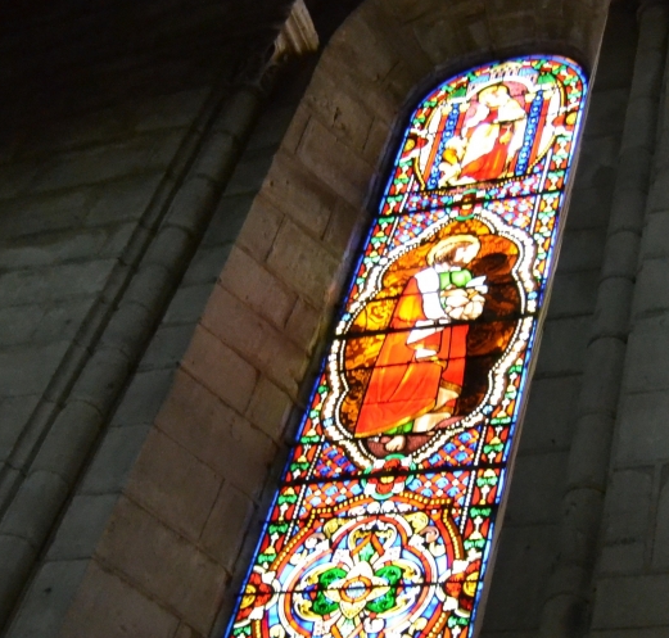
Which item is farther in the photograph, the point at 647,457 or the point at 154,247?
the point at 154,247

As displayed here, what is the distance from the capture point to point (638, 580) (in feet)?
14.1

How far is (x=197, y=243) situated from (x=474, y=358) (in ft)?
4.43

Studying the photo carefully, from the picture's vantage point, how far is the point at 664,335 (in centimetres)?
503

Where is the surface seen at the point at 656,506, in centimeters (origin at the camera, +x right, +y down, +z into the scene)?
(91, 53, 448)

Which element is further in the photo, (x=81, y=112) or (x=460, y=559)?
(x=81, y=112)

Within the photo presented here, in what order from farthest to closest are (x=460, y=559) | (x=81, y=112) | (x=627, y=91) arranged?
(x=81, y=112) → (x=627, y=91) → (x=460, y=559)

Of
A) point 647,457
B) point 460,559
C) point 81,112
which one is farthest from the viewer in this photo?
point 81,112

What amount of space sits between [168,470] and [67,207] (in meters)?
1.87

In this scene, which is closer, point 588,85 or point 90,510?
point 90,510

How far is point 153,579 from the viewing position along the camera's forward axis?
5.72 m

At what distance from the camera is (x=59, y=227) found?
725cm

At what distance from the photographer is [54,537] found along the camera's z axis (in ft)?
18.6

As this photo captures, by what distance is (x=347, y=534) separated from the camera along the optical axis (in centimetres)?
589

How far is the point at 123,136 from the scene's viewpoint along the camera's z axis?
7.74 m

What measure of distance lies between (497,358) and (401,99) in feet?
7.46

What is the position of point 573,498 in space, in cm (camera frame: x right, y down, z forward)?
(69, 52, 463)

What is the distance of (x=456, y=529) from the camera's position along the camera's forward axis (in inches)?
224

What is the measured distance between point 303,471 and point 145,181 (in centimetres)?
173

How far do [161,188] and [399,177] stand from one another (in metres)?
1.21

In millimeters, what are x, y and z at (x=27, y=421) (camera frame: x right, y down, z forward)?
(-1173, 393, 6109)

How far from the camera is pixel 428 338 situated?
262 inches

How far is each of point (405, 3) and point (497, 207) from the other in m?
1.54
